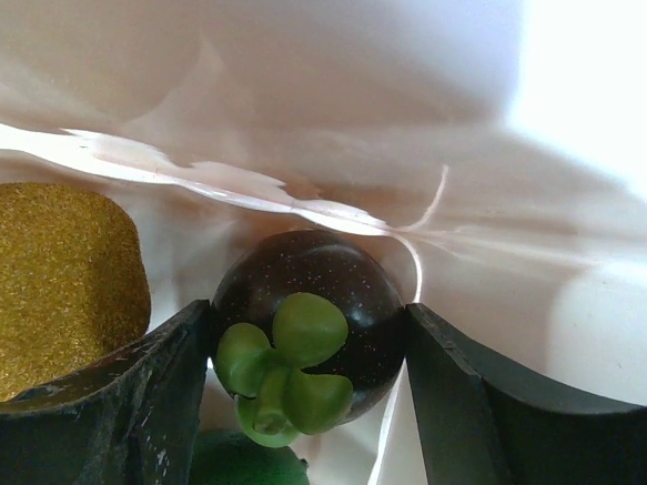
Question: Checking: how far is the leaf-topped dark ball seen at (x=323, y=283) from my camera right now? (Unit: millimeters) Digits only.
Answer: 120

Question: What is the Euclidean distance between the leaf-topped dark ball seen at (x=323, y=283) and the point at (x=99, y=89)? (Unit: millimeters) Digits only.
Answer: 94

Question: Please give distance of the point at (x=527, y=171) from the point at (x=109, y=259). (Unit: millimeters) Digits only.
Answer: 146

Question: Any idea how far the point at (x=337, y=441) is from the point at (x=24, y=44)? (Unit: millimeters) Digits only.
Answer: 177

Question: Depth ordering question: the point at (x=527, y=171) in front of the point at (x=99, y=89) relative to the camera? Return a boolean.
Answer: false

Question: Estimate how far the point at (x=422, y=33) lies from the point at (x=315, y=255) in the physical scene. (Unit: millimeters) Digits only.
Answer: 79

